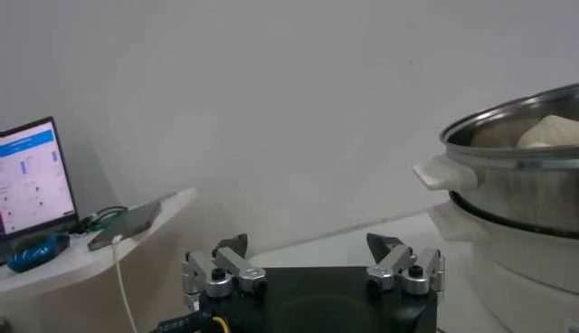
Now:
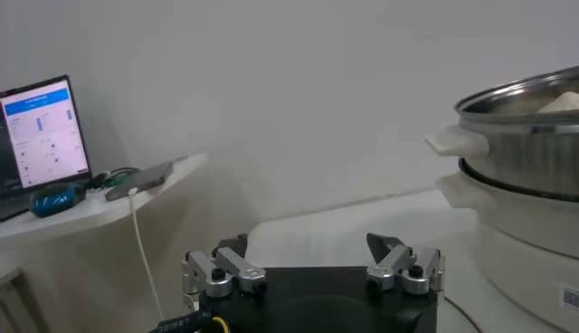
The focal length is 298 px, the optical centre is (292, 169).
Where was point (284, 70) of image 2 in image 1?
[270, 100]
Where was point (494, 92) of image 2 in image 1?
[478, 117]
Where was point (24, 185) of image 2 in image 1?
[7, 231]
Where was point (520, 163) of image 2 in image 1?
[510, 197]
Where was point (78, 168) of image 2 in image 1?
[63, 211]
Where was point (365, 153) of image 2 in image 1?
[357, 178]
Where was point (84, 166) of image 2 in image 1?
[70, 208]
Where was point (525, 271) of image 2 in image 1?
[527, 306]
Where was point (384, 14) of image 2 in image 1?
[364, 43]
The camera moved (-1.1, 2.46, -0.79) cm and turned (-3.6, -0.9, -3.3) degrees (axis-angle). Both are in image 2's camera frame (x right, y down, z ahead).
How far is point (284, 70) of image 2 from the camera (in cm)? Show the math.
Same point in image 1: (270, 100)
Lens distortion: small
Corrected for the turn = (270, 100) rotated by (3.6, 0.9, 3.3) degrees = (279, 79)
Shift in y = 79 - 70 = 9 px, too small to triangulate
Depth by eye ≈ 65.2 cm
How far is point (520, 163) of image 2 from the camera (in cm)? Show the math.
Same point in image 1: (510, 197)
Lens distortion: small
Corrected for the turn = (510, 197) rotated by (3.6, 0.9, 3.3) degrees = (515, 191)
Shift in y = 191 - 163 = 28 px
Pixels from centre = 191 - 169 = 22 px
Depth = (focal length * move down - pixels from centre * move ahead) / shift = (298 * 2.46 - 22 * (-0.79)) / 28 = (733.08 - (-17.38)) / 28 = 750.46 / 28 = 26.8 cm
